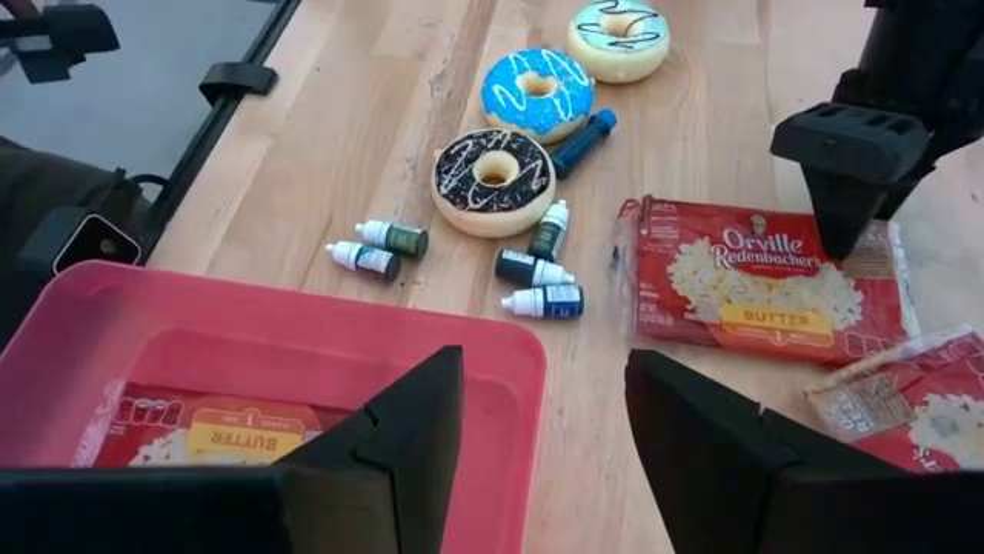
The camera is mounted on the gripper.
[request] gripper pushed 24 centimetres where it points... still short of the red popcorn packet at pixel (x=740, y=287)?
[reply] No
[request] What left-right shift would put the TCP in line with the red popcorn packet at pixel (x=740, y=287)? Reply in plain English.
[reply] In the left-right direction, the red popcorn packet at pixel (x=740, y=287) is displaced from the claw by 14 centimetres right.
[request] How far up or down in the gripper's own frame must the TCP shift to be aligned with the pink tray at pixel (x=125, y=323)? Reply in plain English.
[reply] The TCP, moving up or down in the tool frame to center on the pink tray at pixel (x=125, y=323), needs to go 7 centimetres down.
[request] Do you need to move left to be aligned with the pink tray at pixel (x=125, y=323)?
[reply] Yes
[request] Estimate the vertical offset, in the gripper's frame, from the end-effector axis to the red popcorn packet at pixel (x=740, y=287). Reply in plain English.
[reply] For the arm to point straight at the red popcorn packet at pixel (x=740, y=287), its up/down shift in the gripper's frame is 5 centimetres down.
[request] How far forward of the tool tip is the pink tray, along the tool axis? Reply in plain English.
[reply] The forward distance from the fingertips along the approach axis to the pink tray is 17 centimetres.
